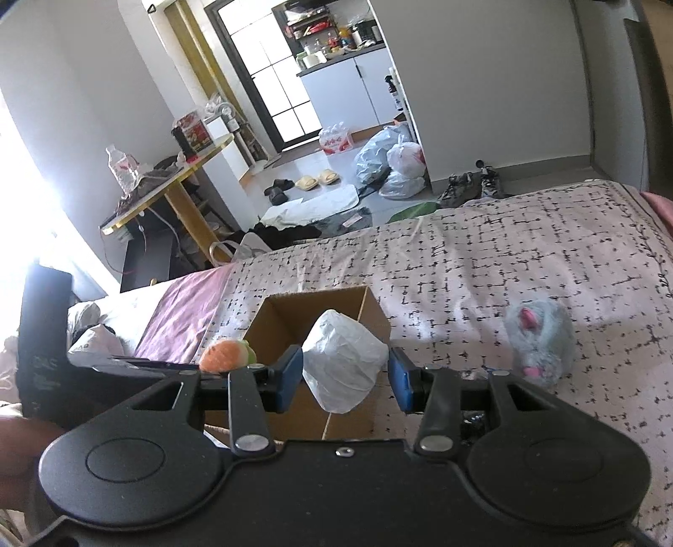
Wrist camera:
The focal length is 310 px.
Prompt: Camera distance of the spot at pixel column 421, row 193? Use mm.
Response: 1512 millimetres

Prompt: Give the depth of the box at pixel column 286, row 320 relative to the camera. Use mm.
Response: 436 millimetres

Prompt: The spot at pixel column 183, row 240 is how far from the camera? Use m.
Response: 1.33 metres

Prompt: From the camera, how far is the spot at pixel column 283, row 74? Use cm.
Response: 258 centimetres

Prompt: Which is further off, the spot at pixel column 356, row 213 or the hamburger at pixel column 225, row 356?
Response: the spot at pixel column 356, row 213

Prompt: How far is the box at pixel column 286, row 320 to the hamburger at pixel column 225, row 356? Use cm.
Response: 19 centimetres

